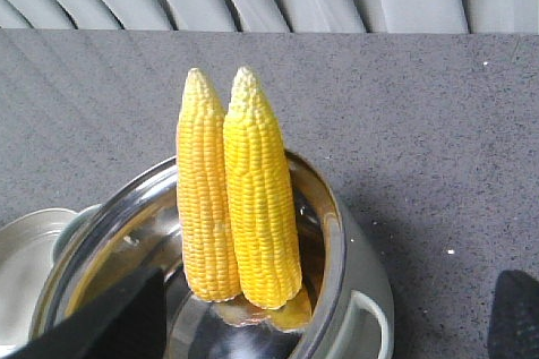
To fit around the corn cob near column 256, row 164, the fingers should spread 1.7 inches.
